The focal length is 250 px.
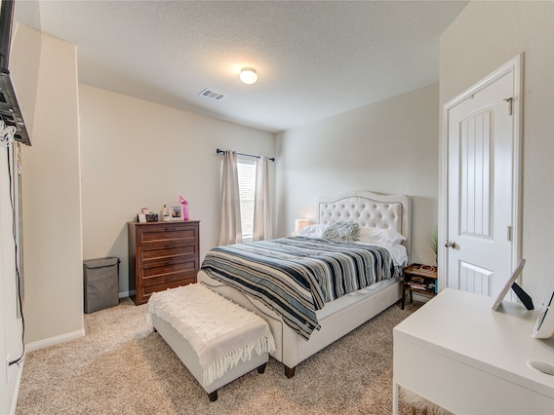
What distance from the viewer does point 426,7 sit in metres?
1.85

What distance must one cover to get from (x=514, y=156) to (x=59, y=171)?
3577 mm

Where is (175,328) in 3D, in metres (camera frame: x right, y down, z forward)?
(-0.78, 0.94, 1.97)

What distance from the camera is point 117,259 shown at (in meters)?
3.30

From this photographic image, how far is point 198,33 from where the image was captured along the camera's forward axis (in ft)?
7.35

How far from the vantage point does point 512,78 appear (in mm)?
1447

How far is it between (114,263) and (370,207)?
3530 millimetres

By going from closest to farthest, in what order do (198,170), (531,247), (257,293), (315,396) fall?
(531,247), (315,396), (257,293), (198,170)

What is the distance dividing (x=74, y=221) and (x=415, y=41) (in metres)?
3.65

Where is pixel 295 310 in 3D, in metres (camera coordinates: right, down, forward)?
(0.14, 0.77, 1.86)

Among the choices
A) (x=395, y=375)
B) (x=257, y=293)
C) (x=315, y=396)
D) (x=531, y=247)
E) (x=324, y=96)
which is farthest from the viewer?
(x=324, y=96)

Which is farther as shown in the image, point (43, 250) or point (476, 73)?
point (43, 250)

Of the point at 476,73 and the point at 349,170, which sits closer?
the point at 476,73

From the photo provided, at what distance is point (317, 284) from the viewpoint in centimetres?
200

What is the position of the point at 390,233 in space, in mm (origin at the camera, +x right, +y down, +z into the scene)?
(1521, 344, 3236)

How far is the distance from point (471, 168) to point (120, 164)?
407 centimetres

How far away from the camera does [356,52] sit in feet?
8.05

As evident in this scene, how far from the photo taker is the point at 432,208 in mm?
3094

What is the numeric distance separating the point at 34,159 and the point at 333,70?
9.97 feet

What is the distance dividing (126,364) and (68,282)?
1039 millimetres

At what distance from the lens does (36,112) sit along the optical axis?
2324mm

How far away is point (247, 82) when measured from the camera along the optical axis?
113 inches

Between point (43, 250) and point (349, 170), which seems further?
point (349, 170)
